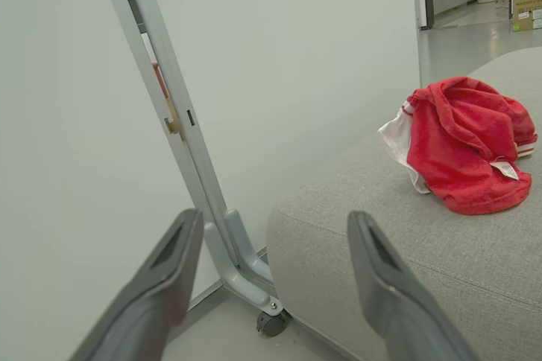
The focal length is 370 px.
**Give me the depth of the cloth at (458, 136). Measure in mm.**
Roughly 432 mm from the viewpoint.

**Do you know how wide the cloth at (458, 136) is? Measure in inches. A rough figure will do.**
About 7 in, judging by the image.

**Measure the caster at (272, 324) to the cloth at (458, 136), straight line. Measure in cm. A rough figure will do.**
Best guess: 56 cm.

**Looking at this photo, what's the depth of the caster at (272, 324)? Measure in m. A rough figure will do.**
Approximately 0.82 m.

